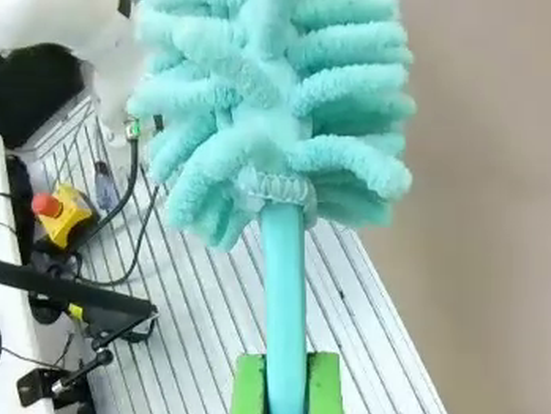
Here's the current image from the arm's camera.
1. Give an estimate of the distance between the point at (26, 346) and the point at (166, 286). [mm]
About 237 mm.
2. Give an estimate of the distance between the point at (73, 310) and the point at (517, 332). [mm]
About 669 mm.
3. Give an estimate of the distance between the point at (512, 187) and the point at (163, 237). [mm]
About 527 mm.
